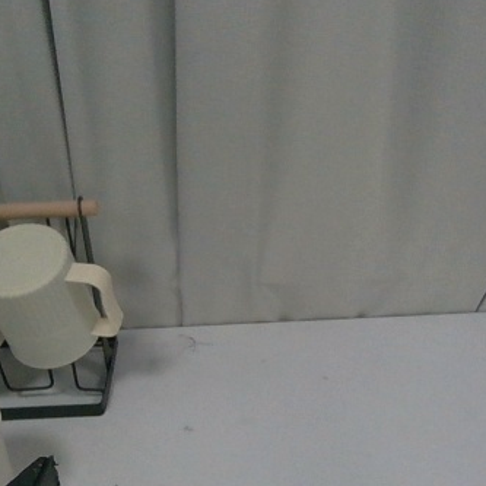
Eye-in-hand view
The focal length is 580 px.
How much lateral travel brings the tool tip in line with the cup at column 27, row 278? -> left: 15.3 cm
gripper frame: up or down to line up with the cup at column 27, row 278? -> down
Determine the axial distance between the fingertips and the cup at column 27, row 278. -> 30.9 cm
